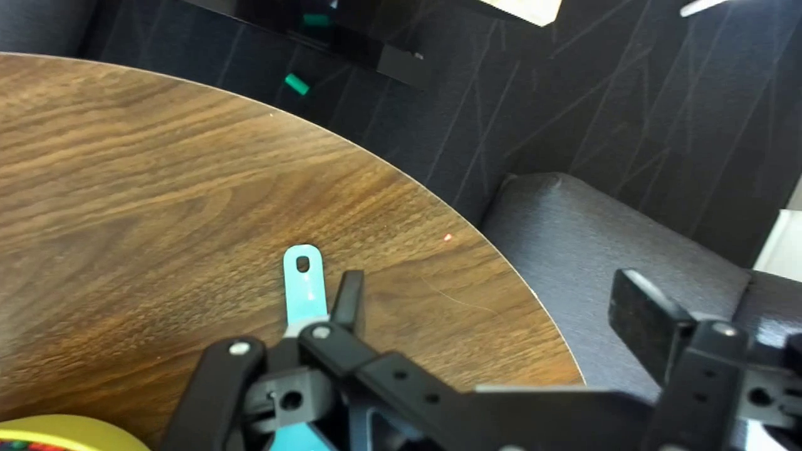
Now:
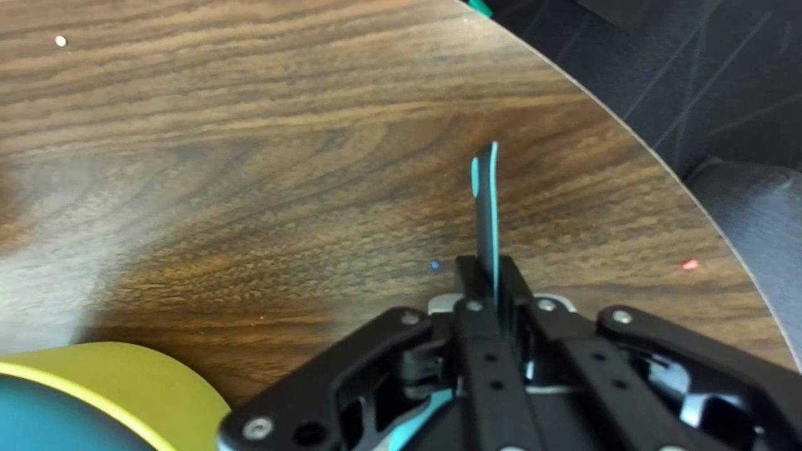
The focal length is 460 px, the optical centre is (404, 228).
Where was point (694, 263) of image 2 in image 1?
[449, 236]
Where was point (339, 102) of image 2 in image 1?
[193, 179]
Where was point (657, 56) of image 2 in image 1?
[449, 104]
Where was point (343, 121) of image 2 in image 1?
[199, 192]
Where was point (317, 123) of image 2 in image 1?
[179, 197]
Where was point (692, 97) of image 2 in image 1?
[483, 131]
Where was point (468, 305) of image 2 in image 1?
on the gripper
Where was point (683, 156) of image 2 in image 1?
[490, 177]
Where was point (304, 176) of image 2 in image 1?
[175, 237]
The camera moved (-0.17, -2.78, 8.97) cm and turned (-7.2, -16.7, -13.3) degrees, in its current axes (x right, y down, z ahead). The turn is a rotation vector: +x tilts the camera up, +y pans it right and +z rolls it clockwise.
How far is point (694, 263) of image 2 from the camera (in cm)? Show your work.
Same point in image 1: (449, 236)
Lens distortion: small
Corrected for the turn = (449, 236) rotated by (7.2, 16.7, 13.3) degrees = (596, 204)
Disparity in x = 596 - 694 = -98 px
Pixels from centre = 596 - 404 = 192 px
Depth = (focal length × move right - pixels from centre × move ahead) / disparity = (460 × (-0.17) - 192 × 8.97) / (-98) = (-78.2 - 1722.24) / (-98) = -1800.44 / (-98) = 18.4 cm
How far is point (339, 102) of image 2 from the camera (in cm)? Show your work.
Same point in image 1: (193, 179)
Lens distortion: small
Corrected for the turn = (193, 179) rotated by (7.2, 16.7, 13.3) degrees = (358, 96)
Disparity in x = 358 - 339 = 19 px
Pixels from centre = 358 - 404 = -46 px
Depth = (focal length × move right - pixels from centre × move ahead) / disparity = (460 × (-0.17) - (-46) × 8.97) / 19 = (-78.2 - (-412.62)) / 19 = 334.42 / 19 = 17.6 cm
